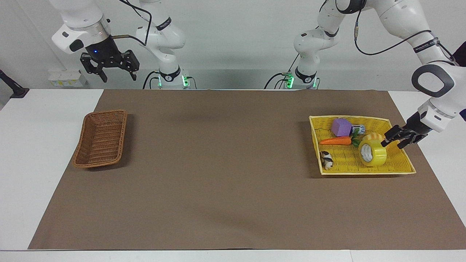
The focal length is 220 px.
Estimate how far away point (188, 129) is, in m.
1.083
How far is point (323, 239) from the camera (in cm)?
80.3
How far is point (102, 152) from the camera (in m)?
0.989
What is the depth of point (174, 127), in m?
1.092
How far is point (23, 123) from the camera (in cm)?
108.8
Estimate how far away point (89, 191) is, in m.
0.895
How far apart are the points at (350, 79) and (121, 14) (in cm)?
191.6
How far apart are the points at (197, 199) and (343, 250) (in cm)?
55.5
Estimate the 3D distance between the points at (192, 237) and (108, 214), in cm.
33.4
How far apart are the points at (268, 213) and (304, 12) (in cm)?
136.5
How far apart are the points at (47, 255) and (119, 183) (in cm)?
30.8
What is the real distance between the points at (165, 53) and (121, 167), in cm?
63.9
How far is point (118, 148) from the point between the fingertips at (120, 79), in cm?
36.1
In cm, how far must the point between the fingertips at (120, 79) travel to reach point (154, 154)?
39.2
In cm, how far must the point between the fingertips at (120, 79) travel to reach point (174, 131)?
40.5
